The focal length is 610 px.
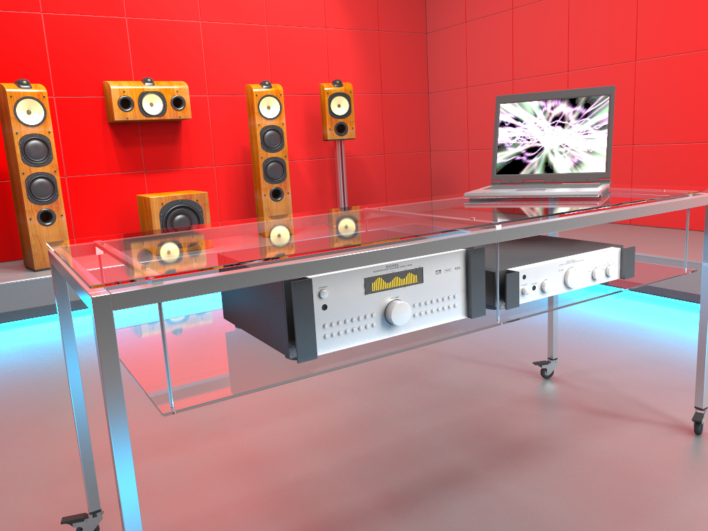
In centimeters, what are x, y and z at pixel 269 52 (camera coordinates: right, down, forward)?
(-63, -159, 457)

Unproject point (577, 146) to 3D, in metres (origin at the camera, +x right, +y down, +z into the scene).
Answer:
(0.64, -0.34, 1.75)

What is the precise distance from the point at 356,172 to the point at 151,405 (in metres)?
3.31

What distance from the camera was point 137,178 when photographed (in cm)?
420

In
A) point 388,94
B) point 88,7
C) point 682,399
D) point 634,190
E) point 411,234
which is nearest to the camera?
point 411,234

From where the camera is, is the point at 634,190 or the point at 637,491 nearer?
the point at 637,491

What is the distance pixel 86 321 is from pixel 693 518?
9.65 ft

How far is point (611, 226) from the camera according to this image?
12.8 feet

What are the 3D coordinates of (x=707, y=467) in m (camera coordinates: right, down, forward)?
(0.90, 0.51, 1.56)

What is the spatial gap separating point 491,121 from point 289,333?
13.5 feet

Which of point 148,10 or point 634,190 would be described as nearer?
point 634,190

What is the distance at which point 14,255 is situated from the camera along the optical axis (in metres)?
3.87

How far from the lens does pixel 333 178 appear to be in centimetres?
501

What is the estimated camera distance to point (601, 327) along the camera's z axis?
2.71 meters

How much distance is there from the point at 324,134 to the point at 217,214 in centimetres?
99

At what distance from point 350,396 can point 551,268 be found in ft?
3.24

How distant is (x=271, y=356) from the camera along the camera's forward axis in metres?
1.13

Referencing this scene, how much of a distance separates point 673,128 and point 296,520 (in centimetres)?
325

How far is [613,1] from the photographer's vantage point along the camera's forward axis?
378cm

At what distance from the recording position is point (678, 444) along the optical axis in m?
1.68

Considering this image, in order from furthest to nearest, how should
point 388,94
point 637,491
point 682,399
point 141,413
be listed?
point 388,94 → point 141,413 → point 682,399 → point 637,491

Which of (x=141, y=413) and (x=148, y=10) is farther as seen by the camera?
(x=148, y=10)

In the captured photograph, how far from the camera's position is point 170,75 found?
4218 millimetres
